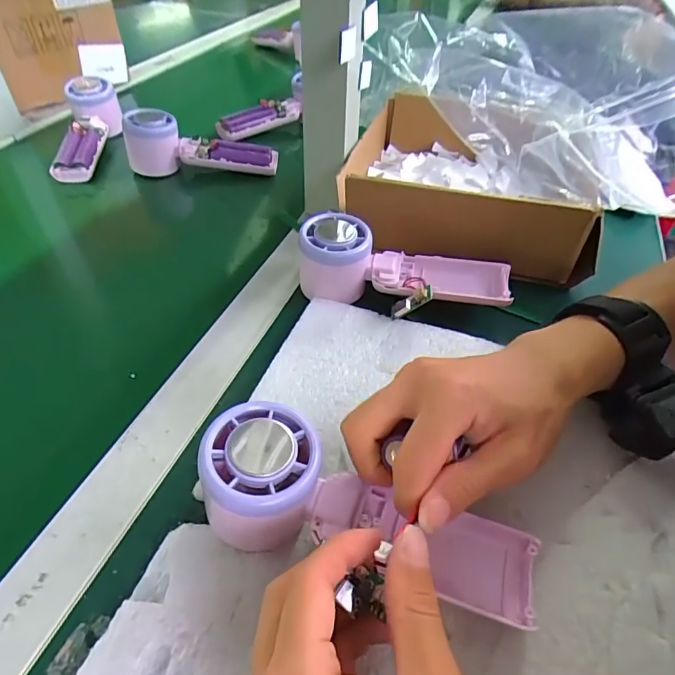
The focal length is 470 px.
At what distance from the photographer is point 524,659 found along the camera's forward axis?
20.8 cm

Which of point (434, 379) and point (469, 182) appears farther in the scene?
point (469, 182)

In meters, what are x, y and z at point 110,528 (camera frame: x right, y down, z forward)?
(-0.123, 0.103, 0.254)

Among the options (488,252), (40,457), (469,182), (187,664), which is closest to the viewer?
(187,664)

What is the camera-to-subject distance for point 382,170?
0.482 m

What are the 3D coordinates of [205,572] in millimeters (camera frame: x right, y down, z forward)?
(-64, 114, 228)

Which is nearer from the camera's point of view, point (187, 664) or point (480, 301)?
point (187, 664)

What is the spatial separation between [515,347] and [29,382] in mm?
726

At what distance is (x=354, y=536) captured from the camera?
18.9 centimetres

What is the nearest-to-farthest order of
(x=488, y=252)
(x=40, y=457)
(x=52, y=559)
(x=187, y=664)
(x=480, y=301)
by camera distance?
1. (x=187, y=664)
2. (x=52, y=559)
3. (x=480, y=301)
4. (x=488, y=252)
5. (x=40, y=457)

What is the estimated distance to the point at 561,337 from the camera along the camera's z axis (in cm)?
27.3

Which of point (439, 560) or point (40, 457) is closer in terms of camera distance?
point (439, 560)

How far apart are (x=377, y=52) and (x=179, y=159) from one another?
0.242 m

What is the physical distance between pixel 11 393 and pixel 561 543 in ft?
2.512

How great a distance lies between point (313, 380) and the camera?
31.4 centimetres

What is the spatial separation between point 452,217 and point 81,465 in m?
0.701

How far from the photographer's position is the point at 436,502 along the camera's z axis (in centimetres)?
19.9

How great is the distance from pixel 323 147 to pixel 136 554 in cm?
35.8

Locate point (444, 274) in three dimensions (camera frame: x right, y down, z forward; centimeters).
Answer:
(8.7, -5.1, 38.5)

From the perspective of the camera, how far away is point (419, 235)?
409 millimetres

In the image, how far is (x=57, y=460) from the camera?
29.21 inches

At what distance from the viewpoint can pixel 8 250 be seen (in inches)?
25.62

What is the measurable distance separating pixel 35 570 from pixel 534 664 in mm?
242
